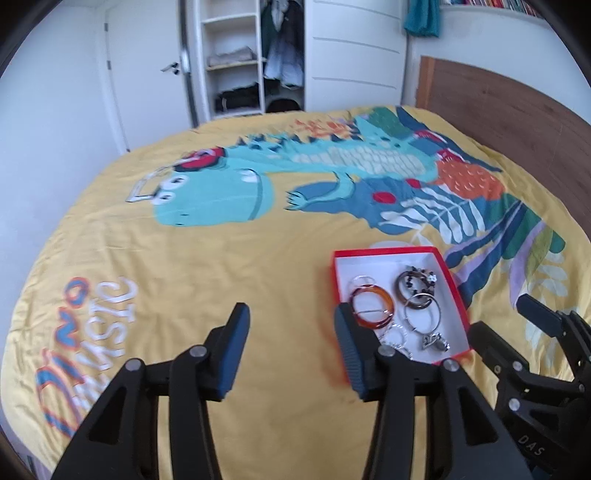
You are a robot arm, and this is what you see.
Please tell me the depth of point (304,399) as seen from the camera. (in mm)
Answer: I'd estimate 243 millimeters.
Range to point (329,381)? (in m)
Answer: Somewhere near 0.257 meters.
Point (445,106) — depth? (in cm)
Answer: I'd estimate 88.9 centimeters.
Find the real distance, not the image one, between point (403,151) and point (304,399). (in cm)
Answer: The distance is about 83.8 centimeters.
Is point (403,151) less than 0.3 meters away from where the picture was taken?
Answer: no
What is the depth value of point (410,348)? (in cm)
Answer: About 28.0 centimeters from the camera.
